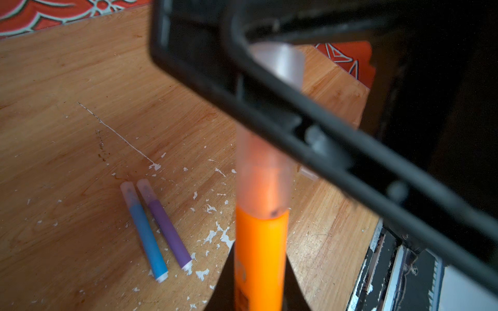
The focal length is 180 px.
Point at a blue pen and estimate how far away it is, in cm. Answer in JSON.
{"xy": [146, 236], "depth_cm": 22.7}
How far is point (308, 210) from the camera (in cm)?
30.7
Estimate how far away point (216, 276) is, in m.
0.236
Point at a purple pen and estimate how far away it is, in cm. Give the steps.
Position in the image: (168, 231)
Endpoints: (140, 180), (189, 268)
Apparent size = √((189 − 140)² + (268 − 180)²) = 101 px
True size ≈ 13.4 cm
Depth = focal length × true size ÷ apparent size = 180 × 13.4 ÷ 101 = 23.9 cm
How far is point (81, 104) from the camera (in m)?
0.297
